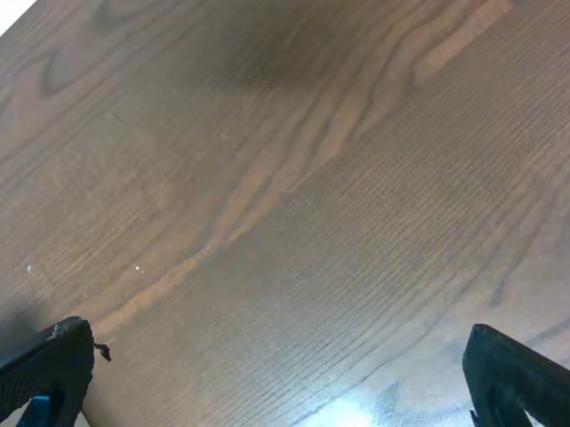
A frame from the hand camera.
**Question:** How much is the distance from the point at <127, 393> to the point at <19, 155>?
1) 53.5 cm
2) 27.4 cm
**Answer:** 2

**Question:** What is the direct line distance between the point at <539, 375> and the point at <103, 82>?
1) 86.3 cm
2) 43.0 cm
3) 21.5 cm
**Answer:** 2

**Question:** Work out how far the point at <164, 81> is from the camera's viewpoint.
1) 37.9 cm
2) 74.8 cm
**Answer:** 1

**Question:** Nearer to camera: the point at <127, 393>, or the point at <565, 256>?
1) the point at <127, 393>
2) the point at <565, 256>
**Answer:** 2

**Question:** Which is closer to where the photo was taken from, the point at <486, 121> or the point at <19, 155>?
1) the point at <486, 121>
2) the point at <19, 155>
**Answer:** 1

